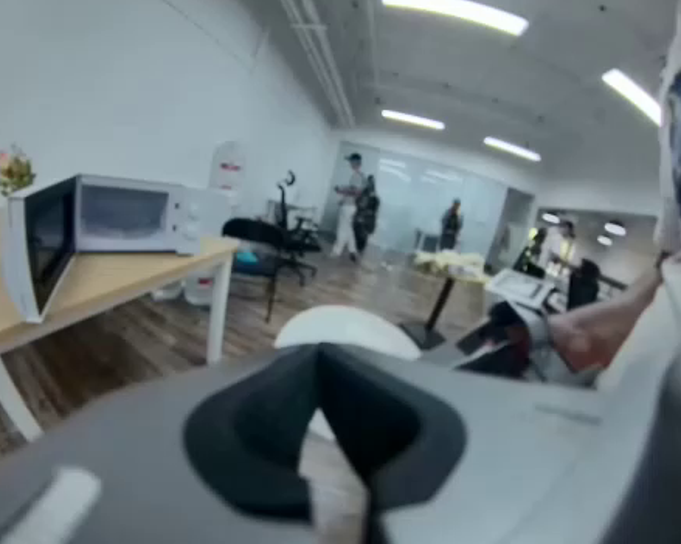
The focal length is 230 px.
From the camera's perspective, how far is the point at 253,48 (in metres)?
1.603

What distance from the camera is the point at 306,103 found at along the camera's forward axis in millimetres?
3261

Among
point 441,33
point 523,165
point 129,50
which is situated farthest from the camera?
point 523,165

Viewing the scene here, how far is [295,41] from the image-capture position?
2186 millimetres

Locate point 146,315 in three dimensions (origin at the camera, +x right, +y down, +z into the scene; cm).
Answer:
(-122.6, 33.3, 123.2)

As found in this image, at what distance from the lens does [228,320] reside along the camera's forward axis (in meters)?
1.531

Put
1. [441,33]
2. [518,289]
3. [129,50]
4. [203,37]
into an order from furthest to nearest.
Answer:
[441,33] > [203,37] > [129,50] > [518,289]

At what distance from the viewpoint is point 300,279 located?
248.5 cm

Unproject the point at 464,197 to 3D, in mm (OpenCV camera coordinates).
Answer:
(2892, -1613, 4941)

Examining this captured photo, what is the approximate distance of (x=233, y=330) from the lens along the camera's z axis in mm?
1455

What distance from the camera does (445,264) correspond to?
5.773 feet

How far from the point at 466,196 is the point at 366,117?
2978mm

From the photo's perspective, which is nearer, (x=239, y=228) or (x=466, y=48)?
(x=239, y=228)

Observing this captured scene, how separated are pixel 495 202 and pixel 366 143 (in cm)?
334.6

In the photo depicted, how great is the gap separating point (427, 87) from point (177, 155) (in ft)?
15.547

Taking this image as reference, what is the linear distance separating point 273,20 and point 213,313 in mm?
3074

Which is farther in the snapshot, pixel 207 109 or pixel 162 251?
pixel 207 109

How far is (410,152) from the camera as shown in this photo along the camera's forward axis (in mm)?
4847

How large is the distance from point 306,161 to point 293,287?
2942 millimetres

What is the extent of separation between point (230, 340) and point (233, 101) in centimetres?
212.6

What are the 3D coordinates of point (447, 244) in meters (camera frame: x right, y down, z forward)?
(2.057, -0.486, 4.332)

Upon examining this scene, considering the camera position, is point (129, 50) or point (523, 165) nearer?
point (129, 50)

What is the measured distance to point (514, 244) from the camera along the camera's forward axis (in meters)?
5.219
